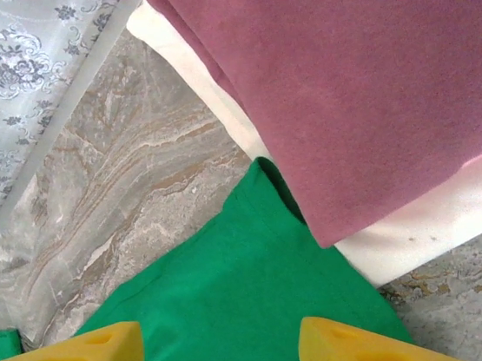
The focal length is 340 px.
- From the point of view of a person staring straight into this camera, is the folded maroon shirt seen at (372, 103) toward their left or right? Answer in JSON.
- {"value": "left"}
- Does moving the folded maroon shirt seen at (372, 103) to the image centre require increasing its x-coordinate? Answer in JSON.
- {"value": "no"}
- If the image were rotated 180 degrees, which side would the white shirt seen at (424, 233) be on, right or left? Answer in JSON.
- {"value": "left"}
